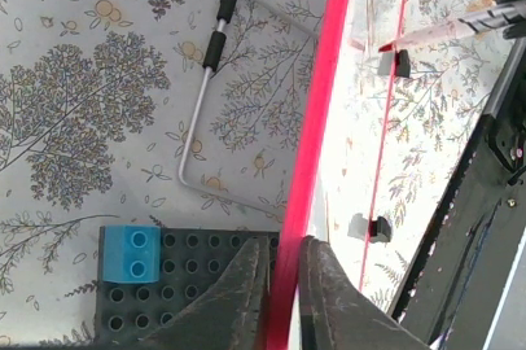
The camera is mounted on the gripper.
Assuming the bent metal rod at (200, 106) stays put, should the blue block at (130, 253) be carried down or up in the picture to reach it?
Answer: up
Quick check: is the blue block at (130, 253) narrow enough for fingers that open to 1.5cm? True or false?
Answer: False.
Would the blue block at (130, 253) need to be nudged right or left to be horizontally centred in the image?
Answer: right
